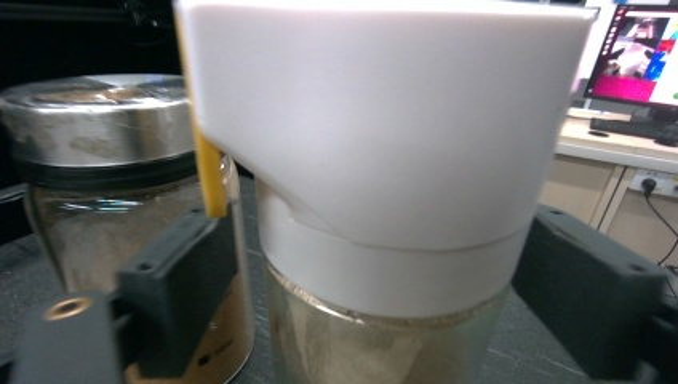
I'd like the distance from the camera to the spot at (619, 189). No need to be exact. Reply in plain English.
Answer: That's 1.3 m.
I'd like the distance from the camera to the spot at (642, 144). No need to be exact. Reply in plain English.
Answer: That's 1.3 m.
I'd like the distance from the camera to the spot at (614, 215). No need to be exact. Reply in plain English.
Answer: That's 1.4 m.
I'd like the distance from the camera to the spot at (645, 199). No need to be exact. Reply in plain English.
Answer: That's 1.3 m.
